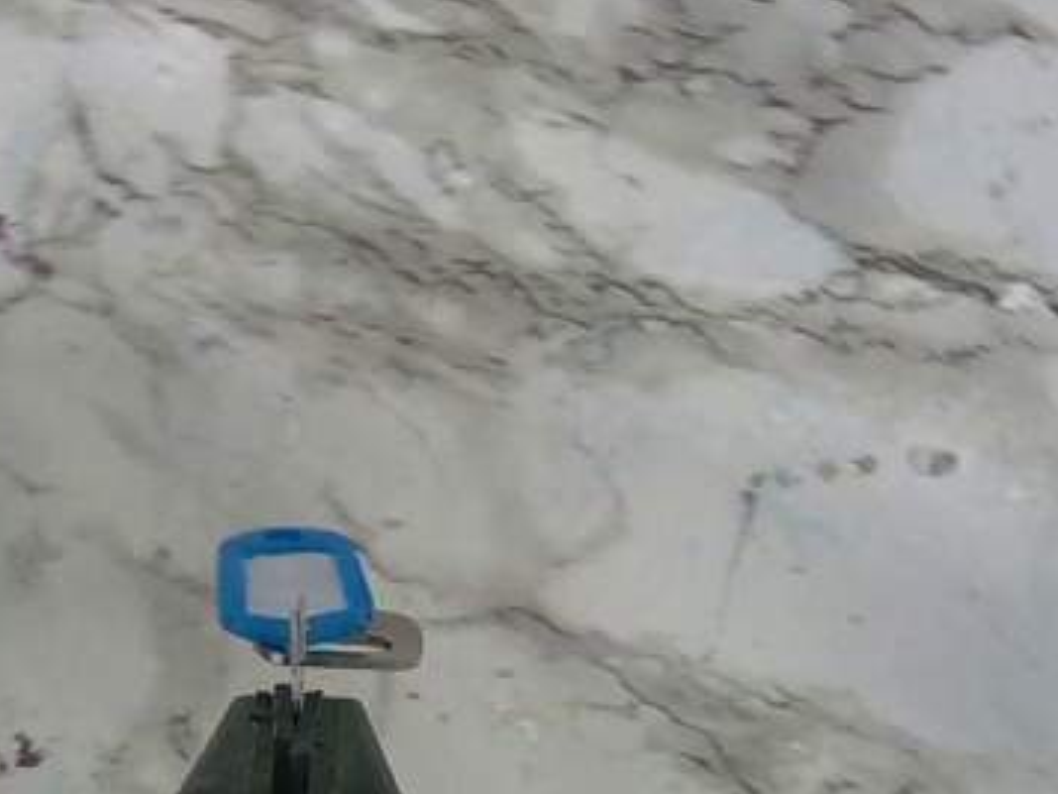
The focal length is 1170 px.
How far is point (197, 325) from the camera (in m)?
0.28
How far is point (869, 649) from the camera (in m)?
0.26
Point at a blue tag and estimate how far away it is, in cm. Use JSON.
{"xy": [271, 572], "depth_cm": 15.6}
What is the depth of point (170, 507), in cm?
29.1
